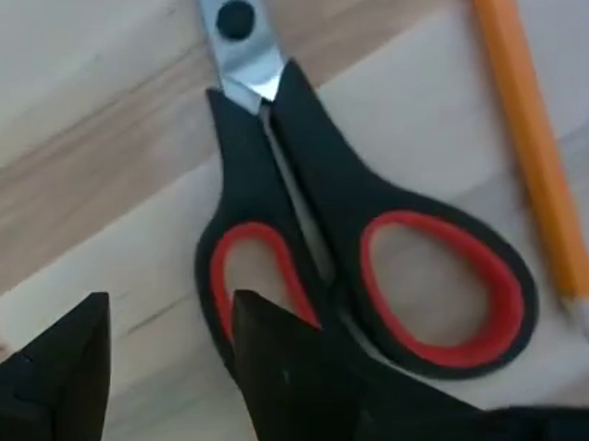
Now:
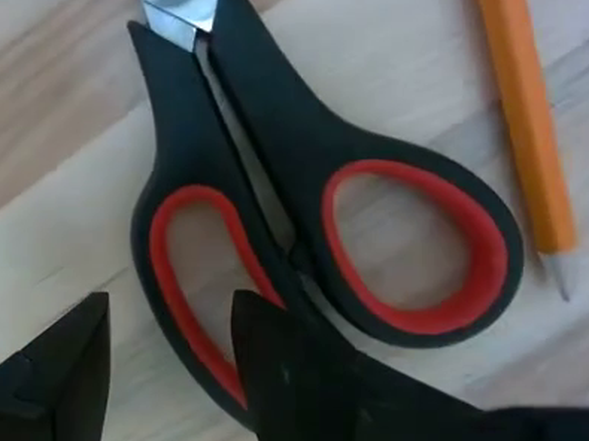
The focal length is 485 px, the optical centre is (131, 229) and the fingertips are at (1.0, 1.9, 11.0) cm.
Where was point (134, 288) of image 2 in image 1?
[195, 311]
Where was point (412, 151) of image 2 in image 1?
[438, 205]
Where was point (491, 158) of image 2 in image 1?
[511, 215]
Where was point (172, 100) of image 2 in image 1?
[237, 151]
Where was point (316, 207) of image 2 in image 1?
[355, 249]
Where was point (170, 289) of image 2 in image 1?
[225, 313]
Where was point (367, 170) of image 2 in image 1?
[400, 220]
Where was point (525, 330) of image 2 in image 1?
[555, 368]
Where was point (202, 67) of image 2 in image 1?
[264, 127]
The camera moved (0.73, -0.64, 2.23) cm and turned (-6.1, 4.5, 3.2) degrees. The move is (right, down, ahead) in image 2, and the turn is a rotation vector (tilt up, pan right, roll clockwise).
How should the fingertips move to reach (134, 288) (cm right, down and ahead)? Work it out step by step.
Same point in image 1: (195, 311)
Lens distortion: small
Without the rotation = (195, 311) rotated by (6.1, -4.5, -3.2) degrees = (159, 256)
Parallax in y = 256 - 288 = -32 px
Pixels from centre = 256 - 229 = 27 px
Depth = (focal length * move down - pixels from centre * move ahead) / parallax = (485 * (-0.64) - 27 * 2.23) / (-32) = (-310.4 - 60.21) / (-32) = -370.61 / (-32) = 11.6 cm
Right of the camera = (x - centre x) * depth / focal length = (134 - 131) * 11.6 / 485 = 0.1 cm
Down from the camera = (y - centre y) * depth / focal length = (288 - 229) * 11.6 / 485 = 1.4 cm
Offset = (right, down, depth) - fingertips = (0.1, 1.4, 11.6) - (1.0, 1.9, 11.0) = (-0.9, -0.5, 0.6) cm
Between the fingers? maybe
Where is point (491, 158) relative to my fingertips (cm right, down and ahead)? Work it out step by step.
Same point in image 1: (511, 215)
Lens distortion: small
Without the rotation = (511, 215) rotated by (6.1, -4.5, -3.2) degrees = (454, 146)
Parallax in x = 454 - 491 = -37 px
Pixels from centre = 454 - 131 = 323 px
Depth = (focal length * move right - pixels from centre * move ahead) / parallax = (485 * 0.73 - 323 * 2.23) / (-37) = (354.05 - 720.29) / (-37) = -366.24 / (-37) = 9.9 cm
Right of the camera = (x - centre x) * depth / focal length = (491 - 131) * 9.9 / 485 = 7.3 cm
Down from the camera = (y - centre y) * depth / focal length = (158 - 229) * 9.9 / 485 = -1.4 cm
Offset = (right, down, depth) - fingertips = (7.3, -1.4, 9.9) - (1.0, 1.9, 11.0) = (6.3, -3.3, -1.1) cm
Between the fingers? no
